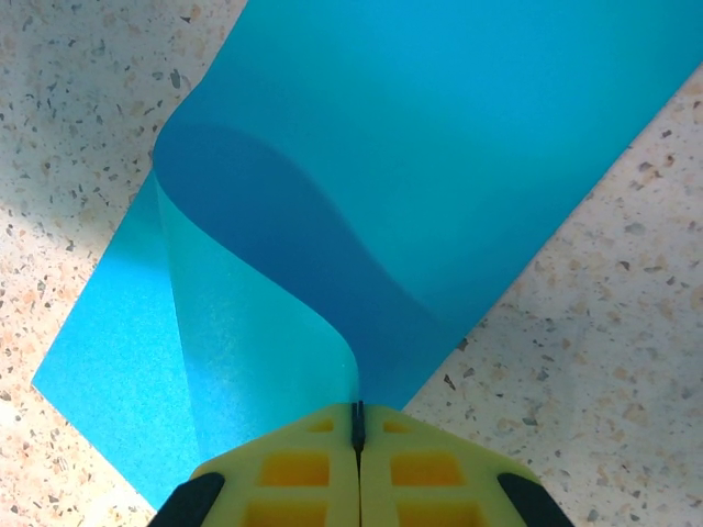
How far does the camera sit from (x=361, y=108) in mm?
106

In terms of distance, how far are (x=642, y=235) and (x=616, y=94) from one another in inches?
1.23

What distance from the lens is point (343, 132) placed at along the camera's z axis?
0.352 ft

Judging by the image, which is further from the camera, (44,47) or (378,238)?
(44,47)

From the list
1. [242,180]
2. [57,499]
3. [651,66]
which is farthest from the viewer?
[57,499]

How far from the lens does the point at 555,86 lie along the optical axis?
0.095 m

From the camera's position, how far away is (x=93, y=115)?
0.412 feet

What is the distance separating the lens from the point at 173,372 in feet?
0.417

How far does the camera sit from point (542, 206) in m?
0.098

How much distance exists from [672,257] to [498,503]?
72 mm

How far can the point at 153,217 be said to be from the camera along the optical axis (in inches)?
4.86

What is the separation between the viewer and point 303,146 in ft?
0.363

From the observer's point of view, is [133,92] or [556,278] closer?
[556,278]

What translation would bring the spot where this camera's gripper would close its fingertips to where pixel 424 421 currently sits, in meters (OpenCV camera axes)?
(0.017, 0.004, 0.016)

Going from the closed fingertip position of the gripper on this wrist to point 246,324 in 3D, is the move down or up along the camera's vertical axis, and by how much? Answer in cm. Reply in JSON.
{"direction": "up", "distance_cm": 1.9}

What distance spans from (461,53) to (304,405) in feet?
0.309

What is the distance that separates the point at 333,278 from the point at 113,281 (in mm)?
69

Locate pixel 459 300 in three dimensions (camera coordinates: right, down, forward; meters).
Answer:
(0.026, 0.008, 0.104)

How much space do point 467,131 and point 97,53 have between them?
0.108 meters

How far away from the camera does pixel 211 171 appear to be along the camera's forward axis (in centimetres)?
11.8

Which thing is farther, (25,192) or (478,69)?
(25,192)

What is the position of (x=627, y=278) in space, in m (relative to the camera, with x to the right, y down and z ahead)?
(0.062, 0.002, 0.095)

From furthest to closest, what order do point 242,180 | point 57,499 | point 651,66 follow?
point 57,499, point 242,180, point 651,66

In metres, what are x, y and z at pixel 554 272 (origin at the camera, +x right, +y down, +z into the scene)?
(0.047, 0.001, 0.099)

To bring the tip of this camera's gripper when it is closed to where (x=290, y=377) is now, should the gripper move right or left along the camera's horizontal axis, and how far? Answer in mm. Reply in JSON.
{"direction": "left", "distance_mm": 18}

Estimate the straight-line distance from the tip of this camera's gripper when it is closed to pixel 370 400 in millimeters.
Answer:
19

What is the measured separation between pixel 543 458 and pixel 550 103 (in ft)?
0.273
